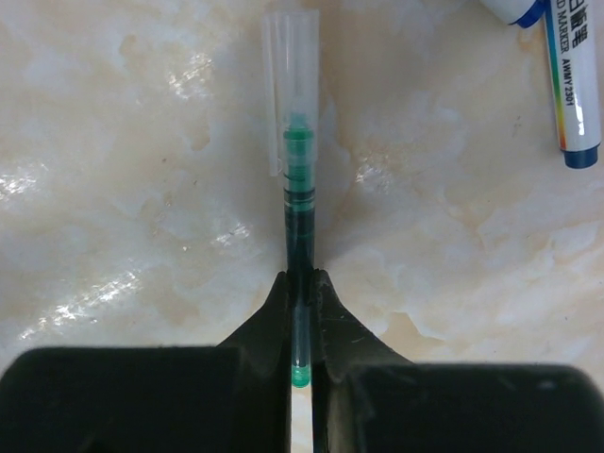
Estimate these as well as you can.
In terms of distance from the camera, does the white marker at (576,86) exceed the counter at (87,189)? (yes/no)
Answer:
no
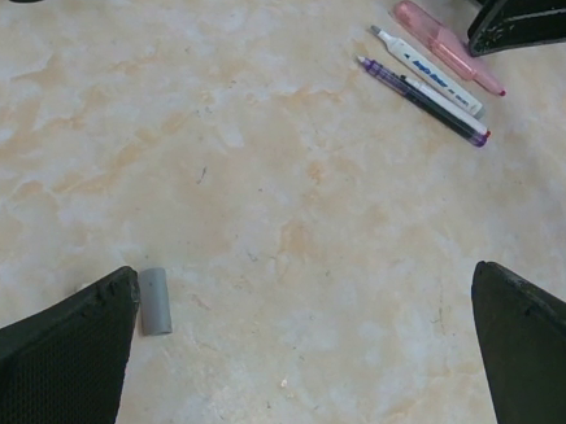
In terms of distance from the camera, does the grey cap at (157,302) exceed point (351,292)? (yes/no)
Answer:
no
